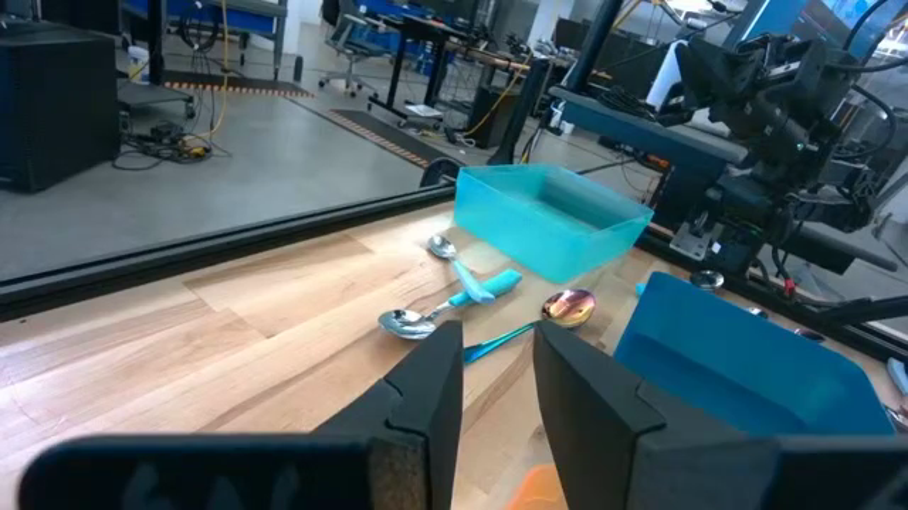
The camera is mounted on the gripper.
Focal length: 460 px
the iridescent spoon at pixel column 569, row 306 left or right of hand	right
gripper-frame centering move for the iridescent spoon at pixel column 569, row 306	right: 94 mm, down: 135 mm
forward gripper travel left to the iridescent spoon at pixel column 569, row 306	297 mm
